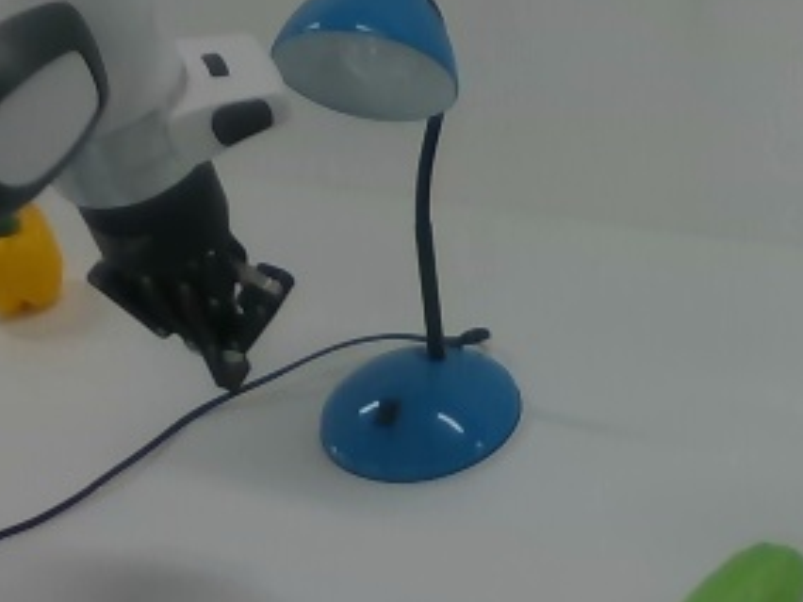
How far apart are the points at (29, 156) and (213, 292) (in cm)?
20.1
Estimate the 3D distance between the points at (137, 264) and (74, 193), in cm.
5.8
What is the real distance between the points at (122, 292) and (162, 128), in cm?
16.1
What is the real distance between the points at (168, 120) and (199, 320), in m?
0.151
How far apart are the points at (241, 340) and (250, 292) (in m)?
0.038
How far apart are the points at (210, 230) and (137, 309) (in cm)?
10.2
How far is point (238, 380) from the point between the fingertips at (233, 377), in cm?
1.5
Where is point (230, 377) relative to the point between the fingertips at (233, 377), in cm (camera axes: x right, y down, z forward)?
0.1, -0.1, -1.6
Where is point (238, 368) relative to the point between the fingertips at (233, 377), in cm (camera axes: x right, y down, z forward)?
0.7, -0.6, -2.2
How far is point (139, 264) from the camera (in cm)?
90.7
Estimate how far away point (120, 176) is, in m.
0.855
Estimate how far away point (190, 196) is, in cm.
89.4
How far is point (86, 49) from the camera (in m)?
0.781
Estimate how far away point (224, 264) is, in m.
0.928
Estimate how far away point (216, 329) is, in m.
0.973
